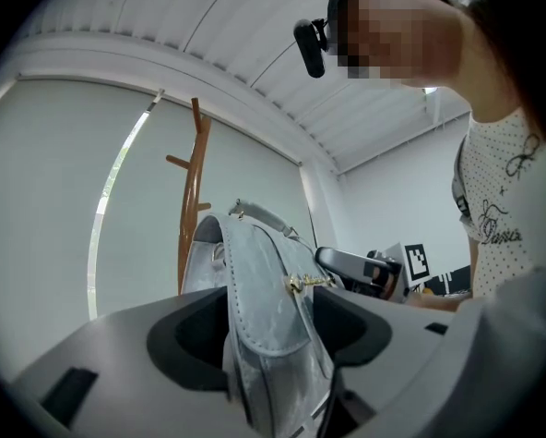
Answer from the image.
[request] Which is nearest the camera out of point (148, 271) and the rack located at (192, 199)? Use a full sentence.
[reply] Comparing point (148, 271) and the rack located at (192, 199), the smaller distance from the camera belongs to the rack located at (192, 199).
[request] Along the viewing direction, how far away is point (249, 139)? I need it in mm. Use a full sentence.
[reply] Point (249, 139) lies at roughly 1257 millimetres from the camera.
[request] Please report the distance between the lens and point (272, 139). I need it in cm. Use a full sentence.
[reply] The range from the camera to point (272, 139) is 140.4 centimetres.
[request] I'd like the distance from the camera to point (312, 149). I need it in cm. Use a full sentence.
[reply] The depth of point (312, 149) is 176.1 centimetres.
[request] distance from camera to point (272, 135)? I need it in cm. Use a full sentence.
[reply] Seen from the camera, point (272, 135) lies at a depth of 137.1 centimetres.
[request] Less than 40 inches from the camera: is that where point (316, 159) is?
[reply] No.
